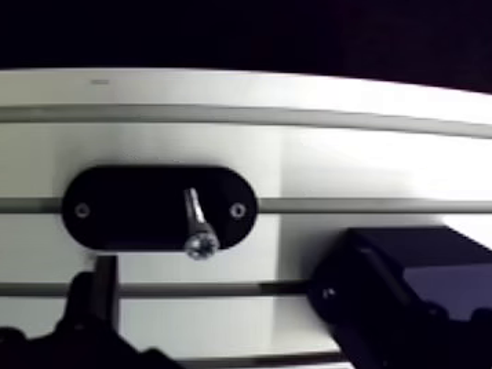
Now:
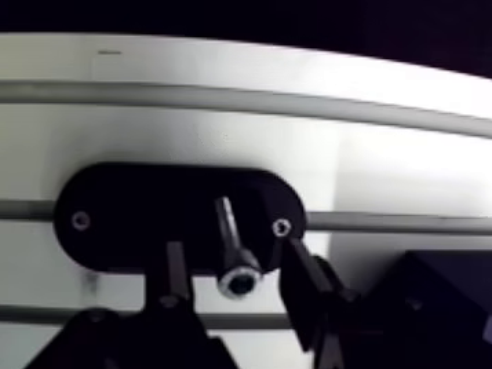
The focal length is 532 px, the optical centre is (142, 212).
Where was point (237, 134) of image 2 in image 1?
[203, 140]
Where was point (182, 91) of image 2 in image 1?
[158, 109]
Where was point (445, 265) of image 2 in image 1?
[380, 237]
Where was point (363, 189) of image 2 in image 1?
[306, 179]
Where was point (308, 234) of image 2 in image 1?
[260, 216]
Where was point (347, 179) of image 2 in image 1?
[292, 171]
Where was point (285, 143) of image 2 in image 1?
[241, 145]
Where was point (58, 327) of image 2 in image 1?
[67, 299]
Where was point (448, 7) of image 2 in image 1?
[372, 28]
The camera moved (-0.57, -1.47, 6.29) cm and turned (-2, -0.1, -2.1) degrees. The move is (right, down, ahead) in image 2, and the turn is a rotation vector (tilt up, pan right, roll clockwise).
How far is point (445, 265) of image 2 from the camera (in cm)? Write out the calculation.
Same point in image 1: (380, 237)
Lens distortion: too large to triangulate
Depth by eye: about 21.2 cm
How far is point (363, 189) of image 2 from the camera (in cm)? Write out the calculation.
Same point in image 1: (306, 179)
Lens distortion: too large to triangulate
Depth by eye: about 22.1 cm
